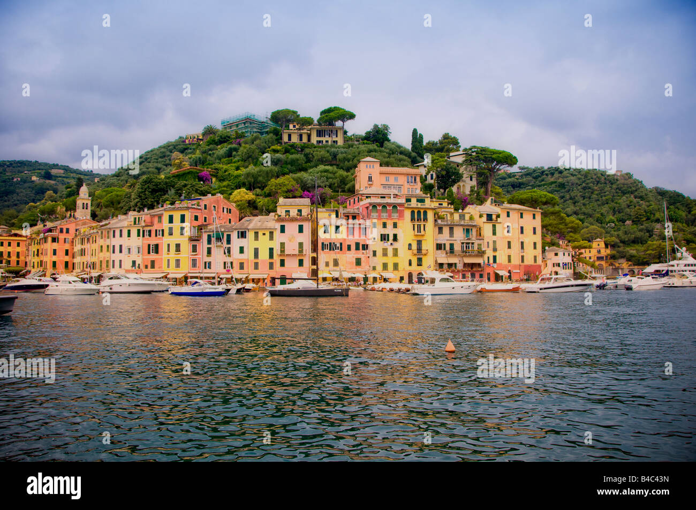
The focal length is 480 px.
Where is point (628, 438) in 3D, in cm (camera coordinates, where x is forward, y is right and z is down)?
(982, 572, 374)

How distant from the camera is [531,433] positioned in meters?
9.91

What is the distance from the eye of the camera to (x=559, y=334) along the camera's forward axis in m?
24.1

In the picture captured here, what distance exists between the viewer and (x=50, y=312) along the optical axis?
117 feet

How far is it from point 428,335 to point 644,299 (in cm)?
3719

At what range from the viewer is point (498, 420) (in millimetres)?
10734

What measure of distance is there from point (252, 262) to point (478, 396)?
5820 cm

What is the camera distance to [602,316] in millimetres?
33375

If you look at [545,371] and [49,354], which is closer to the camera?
[545,371]

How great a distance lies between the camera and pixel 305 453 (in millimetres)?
8977

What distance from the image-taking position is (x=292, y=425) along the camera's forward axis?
10477mm

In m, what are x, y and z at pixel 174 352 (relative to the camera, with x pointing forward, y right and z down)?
(18.97, -6.85, 3.86)

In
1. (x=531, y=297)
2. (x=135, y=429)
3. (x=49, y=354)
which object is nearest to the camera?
(x=135, y=429)

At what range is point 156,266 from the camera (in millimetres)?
71562

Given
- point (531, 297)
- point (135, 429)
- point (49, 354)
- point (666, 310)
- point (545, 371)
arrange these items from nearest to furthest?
point (135, 429), point (545, 371), point (49, 354), point (666, 310), point (531, 297)

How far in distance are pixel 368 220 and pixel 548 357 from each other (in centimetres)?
5308

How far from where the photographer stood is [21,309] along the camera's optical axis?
3884cm

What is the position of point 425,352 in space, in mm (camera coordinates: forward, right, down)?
(18766, 3040, 3823)

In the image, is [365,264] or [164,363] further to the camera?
[365,264]

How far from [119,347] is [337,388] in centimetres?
1146

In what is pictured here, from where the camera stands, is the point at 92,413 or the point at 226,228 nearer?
the point at 92,413

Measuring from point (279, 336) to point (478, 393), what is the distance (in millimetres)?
12281

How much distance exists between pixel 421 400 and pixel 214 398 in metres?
5.33
